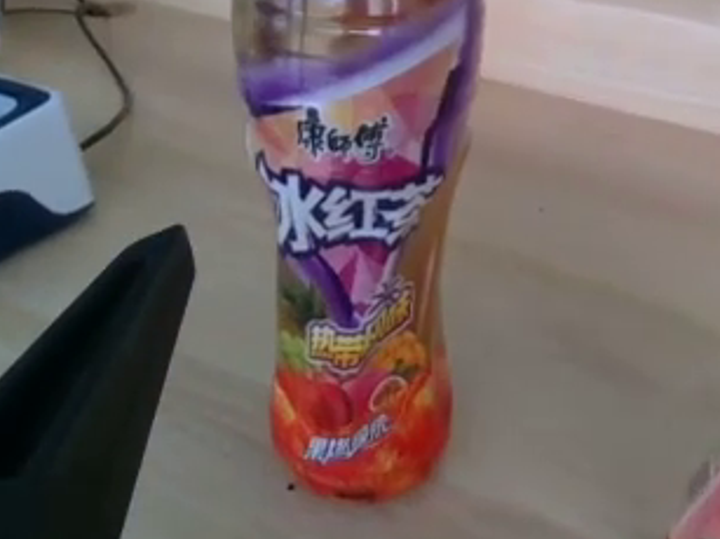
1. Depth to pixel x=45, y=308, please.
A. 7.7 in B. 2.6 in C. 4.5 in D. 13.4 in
D
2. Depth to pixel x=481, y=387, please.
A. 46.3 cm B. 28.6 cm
B
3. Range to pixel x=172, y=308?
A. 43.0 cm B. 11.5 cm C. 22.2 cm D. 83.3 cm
B
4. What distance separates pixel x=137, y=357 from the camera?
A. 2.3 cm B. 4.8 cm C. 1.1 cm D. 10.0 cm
D
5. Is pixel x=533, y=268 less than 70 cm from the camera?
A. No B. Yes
B
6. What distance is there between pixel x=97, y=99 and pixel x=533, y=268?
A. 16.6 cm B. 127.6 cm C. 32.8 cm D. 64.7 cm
C
